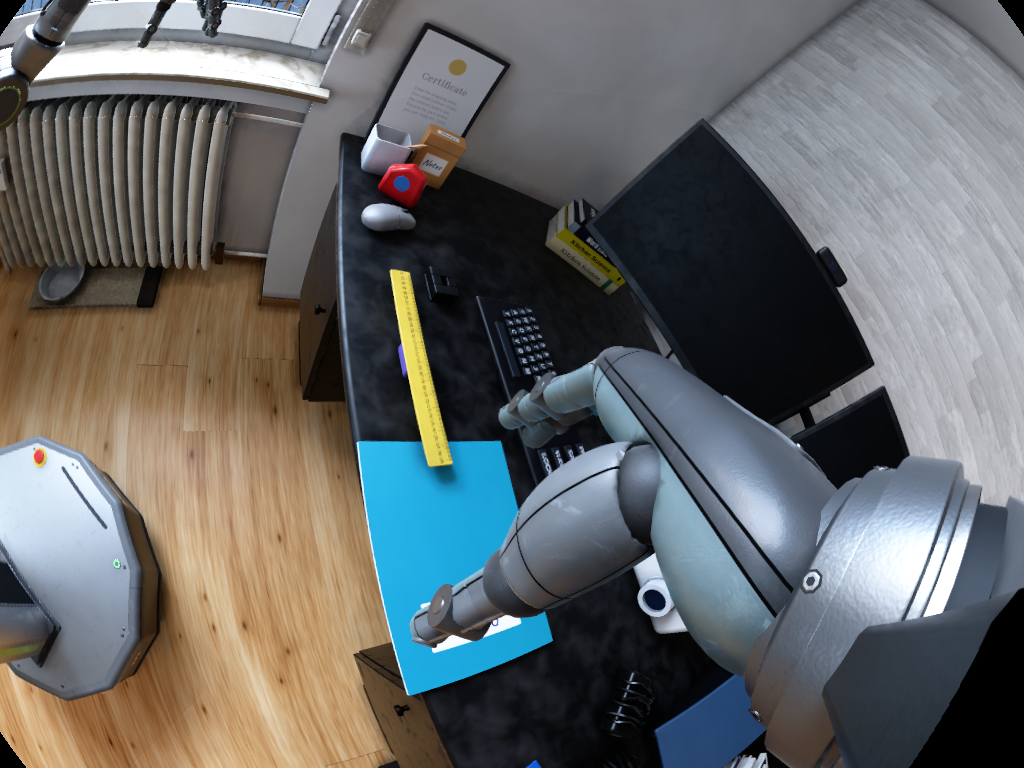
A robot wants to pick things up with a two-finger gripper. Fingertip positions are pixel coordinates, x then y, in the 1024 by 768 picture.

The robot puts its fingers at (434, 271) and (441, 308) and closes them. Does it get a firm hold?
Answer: Yes

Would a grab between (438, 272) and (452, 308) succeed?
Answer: Yes

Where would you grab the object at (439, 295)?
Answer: [[421, 273], [456, 304]]

